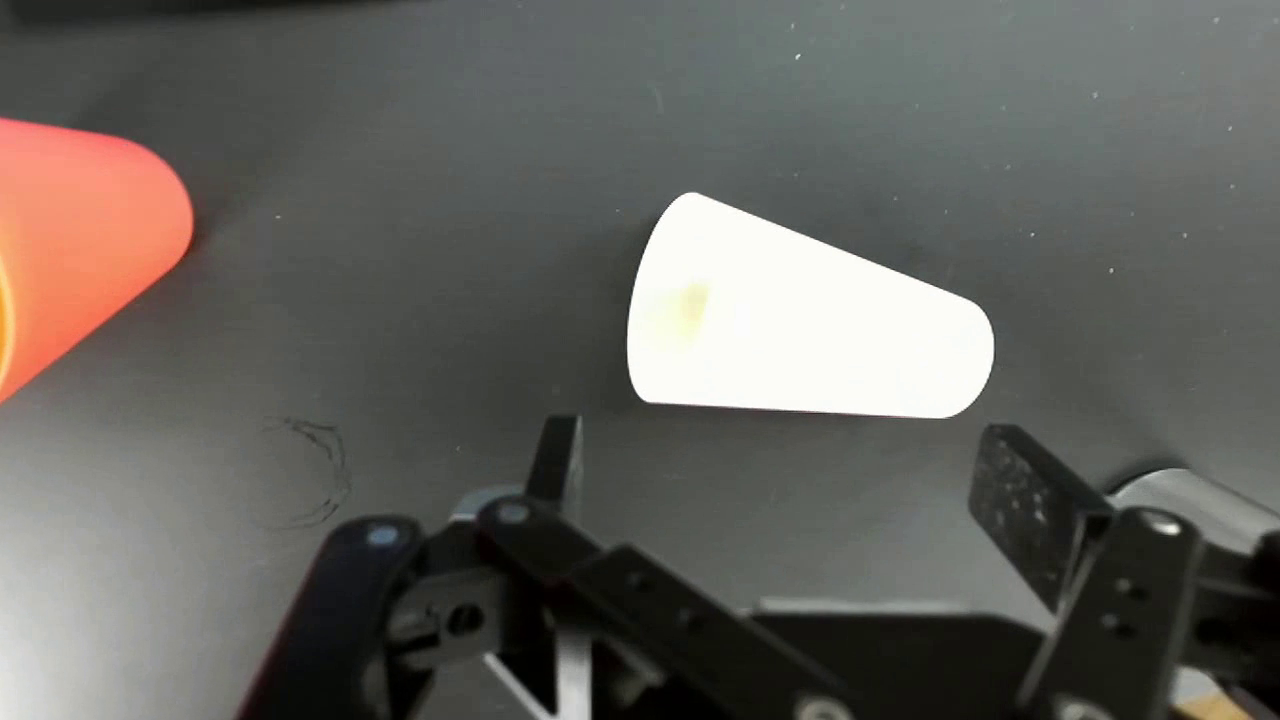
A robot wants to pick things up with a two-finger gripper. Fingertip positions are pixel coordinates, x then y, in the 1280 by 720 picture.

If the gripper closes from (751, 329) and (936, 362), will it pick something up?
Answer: No

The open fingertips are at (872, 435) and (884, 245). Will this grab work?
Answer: Yes

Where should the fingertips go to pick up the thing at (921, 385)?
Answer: [[822, 432], [833, 242]]

